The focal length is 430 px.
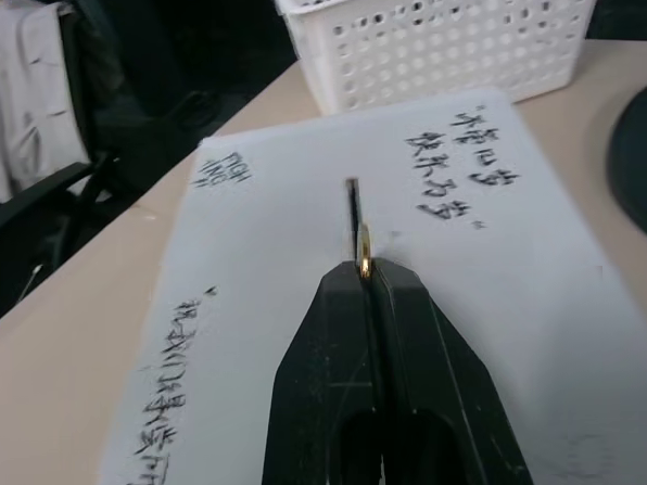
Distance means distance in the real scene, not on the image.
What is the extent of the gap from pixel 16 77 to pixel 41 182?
0.264 metres

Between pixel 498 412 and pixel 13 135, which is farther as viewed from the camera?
pixel 13 135

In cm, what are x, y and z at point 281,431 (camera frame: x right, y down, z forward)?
(-0.6, 2.6, 5.8)

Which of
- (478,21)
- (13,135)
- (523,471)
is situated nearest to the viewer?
(523,471)

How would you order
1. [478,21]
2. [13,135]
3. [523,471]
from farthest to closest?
[13,135] → [478,21] → [523,471]

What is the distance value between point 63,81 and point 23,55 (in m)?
0.099

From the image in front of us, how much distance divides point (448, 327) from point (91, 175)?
915mm

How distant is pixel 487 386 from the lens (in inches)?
2.40

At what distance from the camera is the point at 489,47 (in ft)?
0.878

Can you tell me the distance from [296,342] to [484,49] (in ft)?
0.860

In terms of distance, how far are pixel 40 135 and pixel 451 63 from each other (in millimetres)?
953

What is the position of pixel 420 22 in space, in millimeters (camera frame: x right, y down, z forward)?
(60, -136, 265)

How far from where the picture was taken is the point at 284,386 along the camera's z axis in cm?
6.4

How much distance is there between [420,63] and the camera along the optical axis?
26.9 centimetres

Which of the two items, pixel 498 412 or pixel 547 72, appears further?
pixel 547 72

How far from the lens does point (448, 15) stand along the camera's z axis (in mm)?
262

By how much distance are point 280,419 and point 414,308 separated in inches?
1.08

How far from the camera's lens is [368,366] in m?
0.062

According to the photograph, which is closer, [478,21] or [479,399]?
[479,399]

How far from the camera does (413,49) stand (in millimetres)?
267

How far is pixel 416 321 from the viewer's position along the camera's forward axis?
0.068 m

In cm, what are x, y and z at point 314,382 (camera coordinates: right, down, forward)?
(-0.1, 2.0, 6.2)

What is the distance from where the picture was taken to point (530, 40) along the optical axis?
0.882 ft
